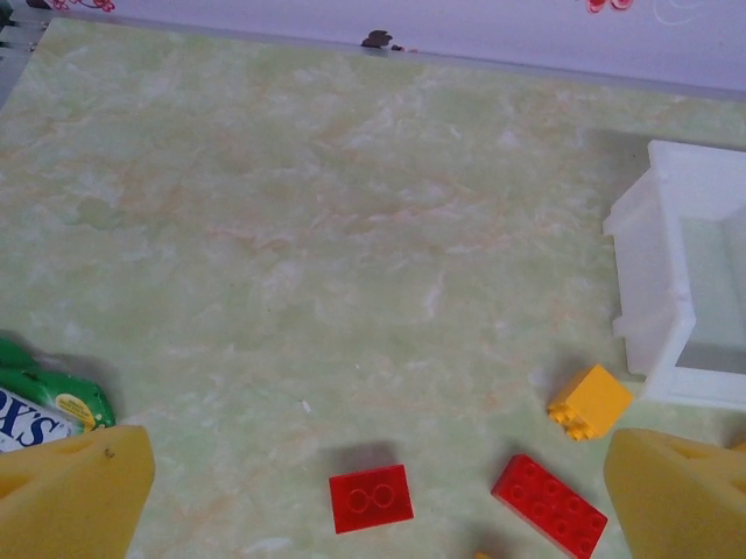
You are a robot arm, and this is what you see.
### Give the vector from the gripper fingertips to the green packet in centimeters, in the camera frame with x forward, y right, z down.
20.2, -21.5, 5.1

